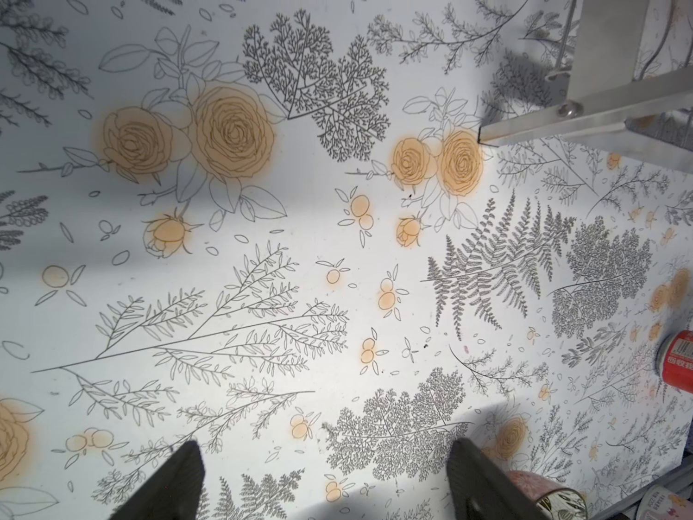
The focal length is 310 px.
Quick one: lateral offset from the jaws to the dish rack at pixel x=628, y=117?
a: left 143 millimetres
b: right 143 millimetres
b: right 143 millimetres
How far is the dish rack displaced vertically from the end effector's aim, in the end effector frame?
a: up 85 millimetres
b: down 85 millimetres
a: up 85 millimetres
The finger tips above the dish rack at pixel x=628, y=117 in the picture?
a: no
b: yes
a: no
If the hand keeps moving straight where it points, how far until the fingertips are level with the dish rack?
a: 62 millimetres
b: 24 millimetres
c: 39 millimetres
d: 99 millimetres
d: 99 millimetres
